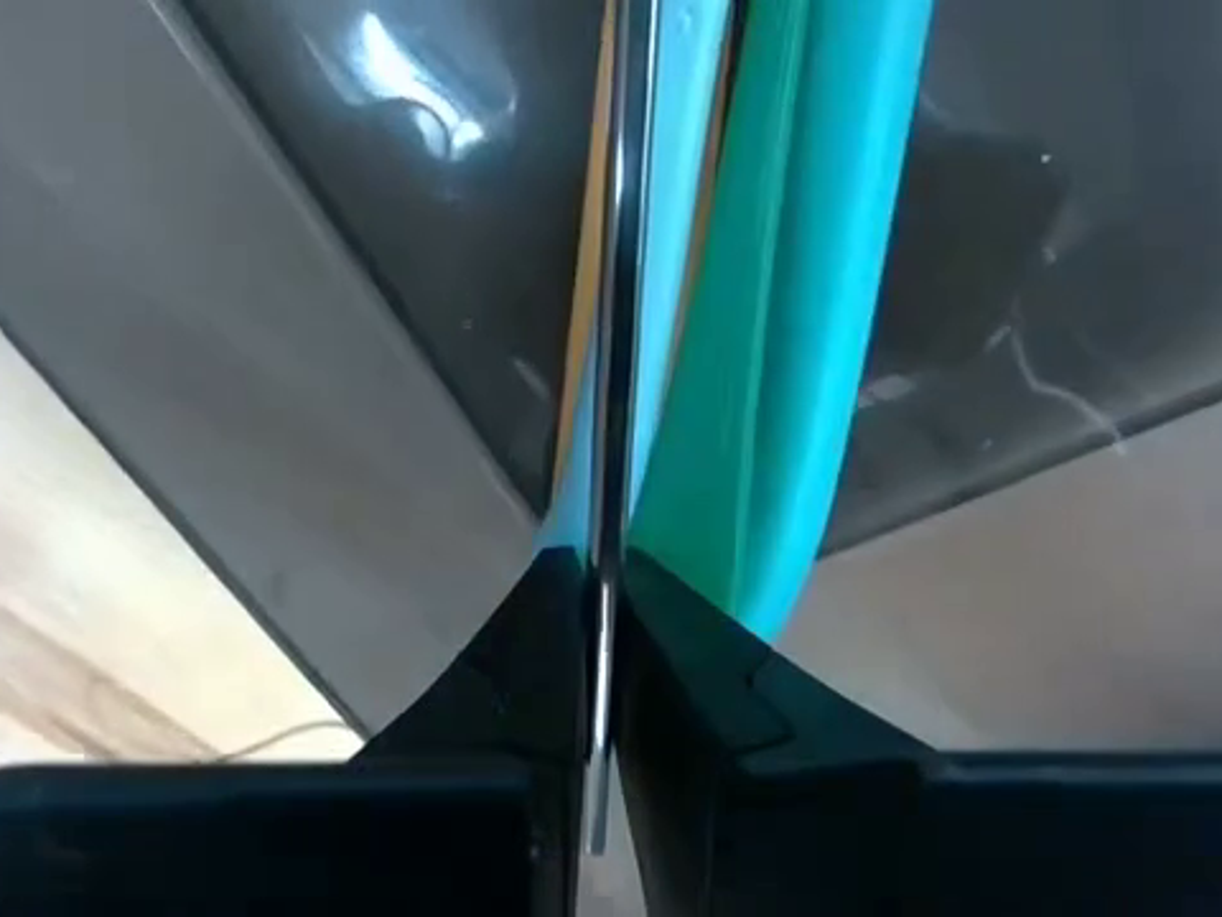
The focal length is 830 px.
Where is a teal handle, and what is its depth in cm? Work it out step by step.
Location: (803, 281)
Edge pixels: (698, 287), (871, 327)
Span in pixels = sqrt((871 - 698)**2 + (327 - 287)**2) = 178 px
Actual span ~ 2.3 cm
Depth = focal length * actual span / span in pixels = 830 * 2.3 / 178 = 10.7 cm
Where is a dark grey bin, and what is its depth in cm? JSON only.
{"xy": [304, 230], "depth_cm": 11.8}
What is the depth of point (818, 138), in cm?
9.9
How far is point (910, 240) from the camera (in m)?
0.11
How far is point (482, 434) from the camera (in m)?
0.13
